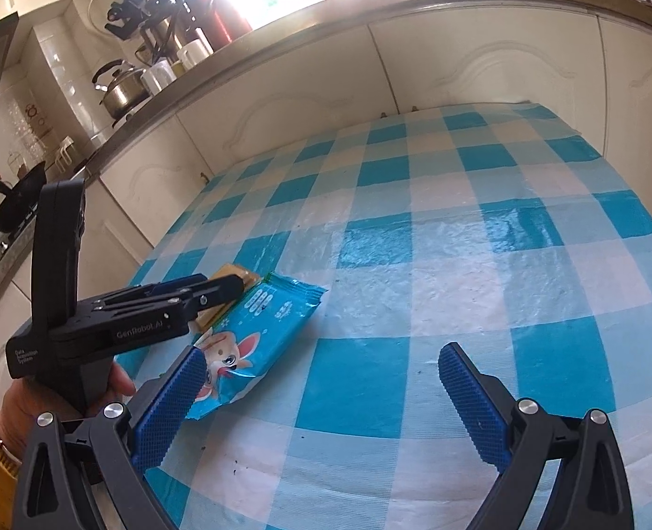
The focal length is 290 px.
Estimate depth: point (x=318, y=53).
A. 20.8cm
B. 35.8cm
C. 105.7cm
D. 61.5cm

B

What's the depth of point (x=313, y=162) in this frame?
A. 172.5cm
B. 80.7cm
C. 37.8cm

C

Which is the more faraway one, the wrapper at (x=262, y=326) or the kettle at (x=121, y=88)?
A. the wrapper
B. the kettle

B

From the camera, how far is point (x=279, y=227)?
A. 17.3cm
B. 28.4cm

B

Camera-to-point (x=152, y=239) range?
A. 81.1cm
B. 143.0cm

A

